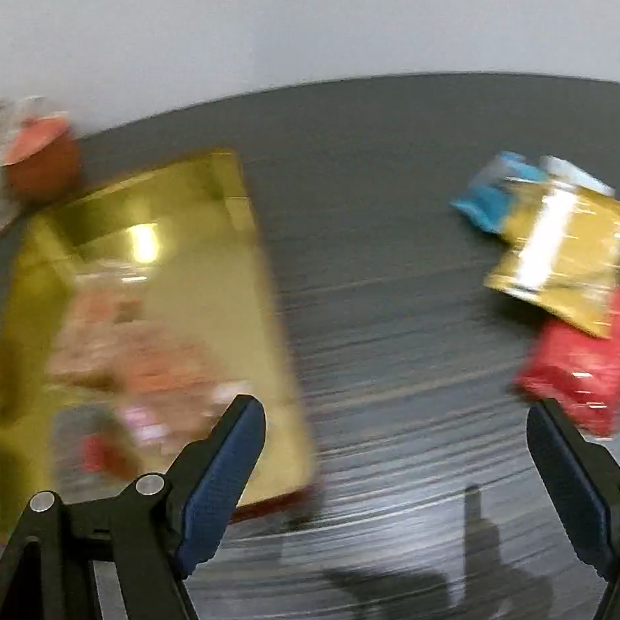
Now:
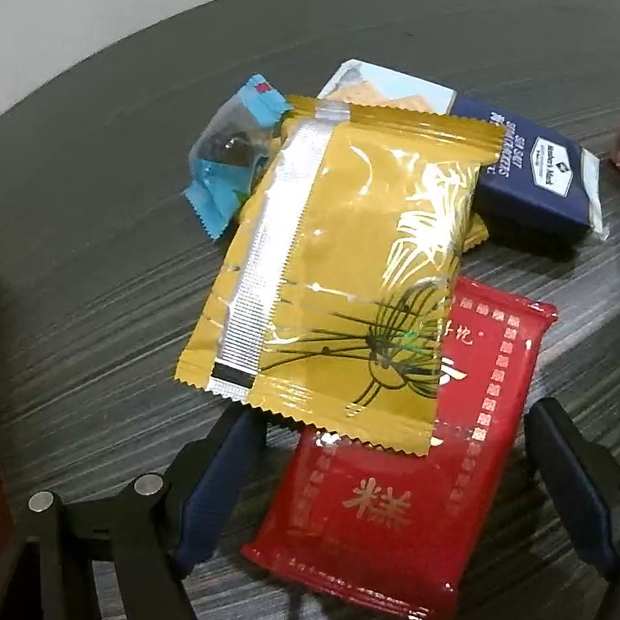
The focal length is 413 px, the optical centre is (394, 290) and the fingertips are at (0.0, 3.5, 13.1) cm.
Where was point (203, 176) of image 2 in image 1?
[482, 198]
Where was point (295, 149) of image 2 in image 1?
[553, 199]
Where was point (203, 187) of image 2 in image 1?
[478, 203]
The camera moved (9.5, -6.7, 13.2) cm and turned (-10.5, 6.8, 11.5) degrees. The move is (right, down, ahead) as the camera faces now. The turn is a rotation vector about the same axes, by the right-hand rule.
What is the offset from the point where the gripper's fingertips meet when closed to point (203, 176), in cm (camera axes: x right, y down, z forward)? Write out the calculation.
In image 1: (482, 198)
Lens distortion: too large to triangulate
Estimated depth ≈ 15.1 cm
Right of the camera ≈ -7.8 cm
Down from the camera ≈ -4.7 cm
Offset = (right, down, depth) - fingertips = (-7.8, -4.7, 15.1) - (0.0, 3.5, 13.1) = (-7.8, -8.2, 2.0) cm
Would closing now pinch that exact spot? no
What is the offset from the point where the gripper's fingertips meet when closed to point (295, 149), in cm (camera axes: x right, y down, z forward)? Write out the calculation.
In image 1: (553, 199)
Lens distortion: too large to triangulate
Estimated depth ≈ 11.8 cm
Right of the camera ≈ -3.0 cm
Down from the camera ≈ -4.3 cm
Offset = (right, down, depth) - fingertips = (-3.0, -4.3, 11.8) - (0.0, 3.5, 13.1) = (-3.0, -7.8, -1.3) cm
Would closing now pinch that exact spot? no
